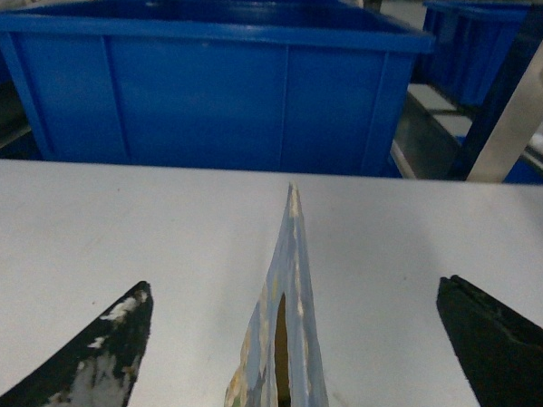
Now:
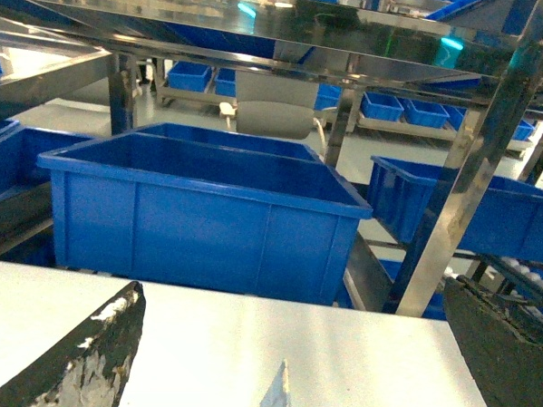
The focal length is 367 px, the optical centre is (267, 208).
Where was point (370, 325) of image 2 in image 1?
[432, 197]
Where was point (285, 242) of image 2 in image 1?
[312, 100]
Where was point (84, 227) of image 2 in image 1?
[60, 109]
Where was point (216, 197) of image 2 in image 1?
[212, 44]
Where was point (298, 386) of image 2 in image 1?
[338, 277]
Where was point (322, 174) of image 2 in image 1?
[360, 20]
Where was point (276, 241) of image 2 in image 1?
[300, 100]
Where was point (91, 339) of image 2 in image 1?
on the gripper
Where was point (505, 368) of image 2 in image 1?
on the gripper
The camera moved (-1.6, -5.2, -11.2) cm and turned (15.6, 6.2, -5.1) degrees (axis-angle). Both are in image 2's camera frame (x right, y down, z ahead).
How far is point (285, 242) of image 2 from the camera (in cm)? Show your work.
Same point in image 1: (312, 100)
Lens distortion: small
Corrected for the turn = (312, 100) rotated by (-15.6, -6.2, 5.1) degrees = (276, 206)
Parallax in y = 206 - 242 = -36 px
Pixels from centre = 206 - 208 = -2 px
Depth = (focal length * move down - pixels from centre * move ahead) / parallax = (367 * (-5.2) - (-2) * (-11.2)) / (-36) = (-1908.4 - 22.4) / (-36) = -1930.8 / (-36) = 53.6 cm
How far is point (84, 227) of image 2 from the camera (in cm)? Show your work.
Same point in image 1: (60, 109)
Lens distortion: small
Corrected for the turn = (60, 109) rotated by (-15.6, -6.2, 5.1) degrees = (20, 188)
Parallax in x = 20 - 84 = -64 px
Pixels from centre = 20 - 267 = -247 px
Depth = (focal length * move right - pixels from centre * move ahead) / parallax = (367 * (-1.6) - (-247) * (-11.2)) / (-64) = (-587.2 - 2766.4) / (-64) = -3353.6 / (-64) = 52.4 cm
